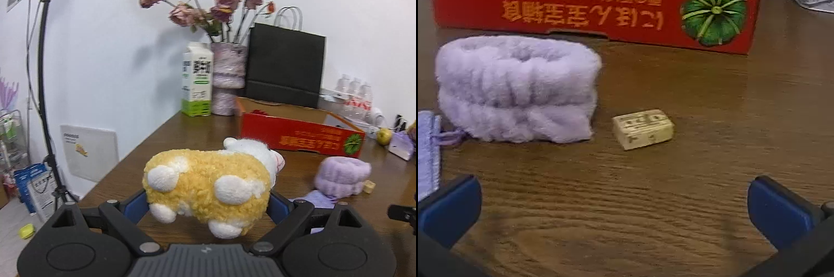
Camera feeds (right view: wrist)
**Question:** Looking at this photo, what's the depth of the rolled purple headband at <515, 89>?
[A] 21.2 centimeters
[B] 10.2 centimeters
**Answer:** [A]

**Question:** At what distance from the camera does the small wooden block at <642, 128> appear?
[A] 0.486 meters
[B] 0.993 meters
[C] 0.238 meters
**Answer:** [C]

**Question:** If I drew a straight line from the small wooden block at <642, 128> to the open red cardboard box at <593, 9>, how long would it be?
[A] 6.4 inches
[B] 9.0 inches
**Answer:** [A]

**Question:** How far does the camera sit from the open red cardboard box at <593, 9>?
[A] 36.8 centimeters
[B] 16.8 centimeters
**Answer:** [A]

